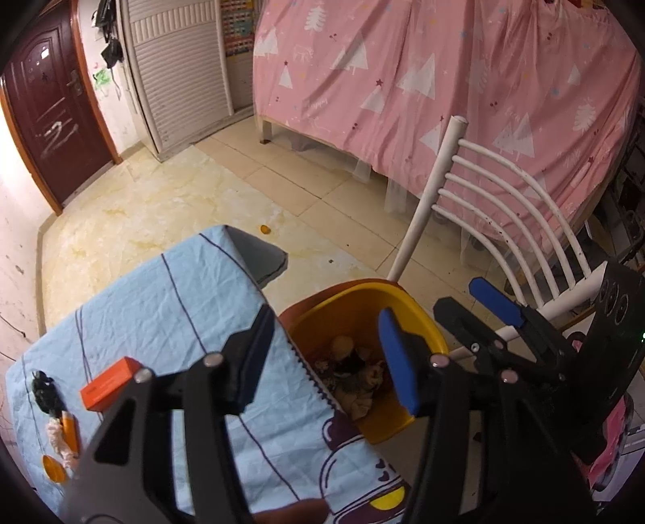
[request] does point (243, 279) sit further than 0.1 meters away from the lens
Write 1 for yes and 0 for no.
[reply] 1
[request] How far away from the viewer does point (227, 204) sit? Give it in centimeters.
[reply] About 134.8 centimeters.
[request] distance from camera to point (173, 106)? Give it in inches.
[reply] About 54.6 inches.
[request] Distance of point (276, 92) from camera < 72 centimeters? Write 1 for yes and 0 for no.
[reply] 0
